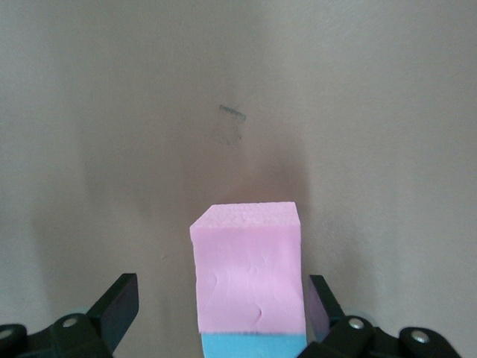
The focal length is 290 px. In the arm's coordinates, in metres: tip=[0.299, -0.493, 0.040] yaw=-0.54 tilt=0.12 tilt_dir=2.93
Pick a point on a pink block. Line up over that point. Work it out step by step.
Pink block: pixel (247, 257)
Going straight down, the gripper lands at: (222, 291)
Offset right in the image ≈ 0.016 m
Offset up in the image ≈ 0.026 m
Image right, in the arm's axes = (cos(yaw), sin(yaw)) = (cos(-0.54), sin(-0.54)) = (0.858, -0.514)
Image up, in the arm's axes = (-sin(yaw), cos(yaw)) = (0.514, 0.858)
Move = offset right × image right + offset up × image up = 0.016 × (0.858, -0.514) + 0.026 × (0.514, 0.858) = (0.027, 0.014) m
Goal = tip + move = (0.299, -0.493) + (0.027, 0.014) = (0.326, -0.479) m
Distance to move = √(0.027² + 0.014²) = 0.030 m
Lined up to begin with (within 0.02 m)? 0.030 ≥ 0.02, so no
